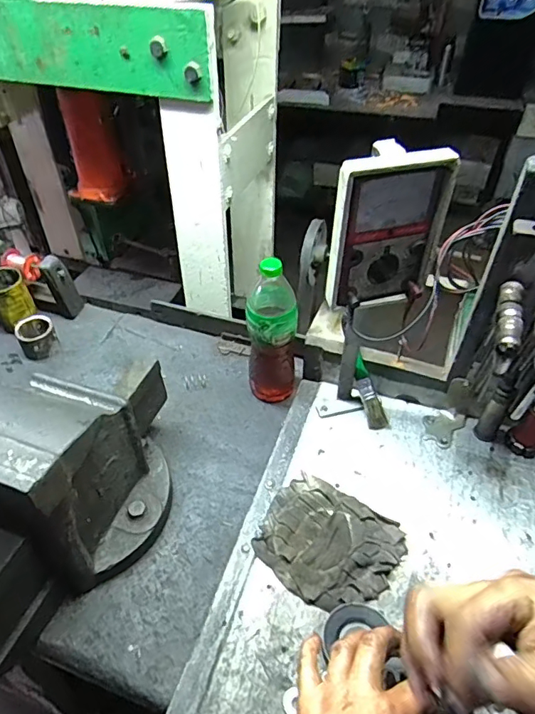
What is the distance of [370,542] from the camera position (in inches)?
24.95

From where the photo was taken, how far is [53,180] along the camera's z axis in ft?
4.657

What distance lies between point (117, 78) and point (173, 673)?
870 mm

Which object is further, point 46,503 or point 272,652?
point 272,652

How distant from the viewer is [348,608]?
1.853 ft

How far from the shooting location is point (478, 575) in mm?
610

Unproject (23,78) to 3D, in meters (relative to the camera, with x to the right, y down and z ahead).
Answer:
(-0.438, -0.498, 0.868)

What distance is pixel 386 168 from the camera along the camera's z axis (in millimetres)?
505

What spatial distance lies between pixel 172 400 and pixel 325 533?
14.32 inches

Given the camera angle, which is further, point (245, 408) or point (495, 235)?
point (245, 408)

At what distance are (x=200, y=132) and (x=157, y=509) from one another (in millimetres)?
610

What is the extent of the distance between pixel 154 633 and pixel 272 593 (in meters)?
0.153

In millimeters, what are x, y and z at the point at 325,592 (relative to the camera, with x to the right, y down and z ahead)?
(70, 286, 594)

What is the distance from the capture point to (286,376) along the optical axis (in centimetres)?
83.7

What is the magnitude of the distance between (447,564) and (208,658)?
311 millimetres

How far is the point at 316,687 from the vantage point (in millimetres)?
399

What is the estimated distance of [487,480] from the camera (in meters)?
0.712

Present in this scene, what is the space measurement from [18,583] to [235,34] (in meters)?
1.016

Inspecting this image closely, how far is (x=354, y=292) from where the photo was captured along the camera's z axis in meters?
0.602

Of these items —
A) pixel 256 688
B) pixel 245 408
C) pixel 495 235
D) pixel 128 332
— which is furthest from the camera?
pixel 128 332

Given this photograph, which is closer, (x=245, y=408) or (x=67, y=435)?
(x=67, y=435)

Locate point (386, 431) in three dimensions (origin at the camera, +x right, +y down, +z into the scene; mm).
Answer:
(185, 117, 773)

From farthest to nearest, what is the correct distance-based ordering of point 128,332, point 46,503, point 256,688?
point 128,332 → point 256,688 → point 46,503
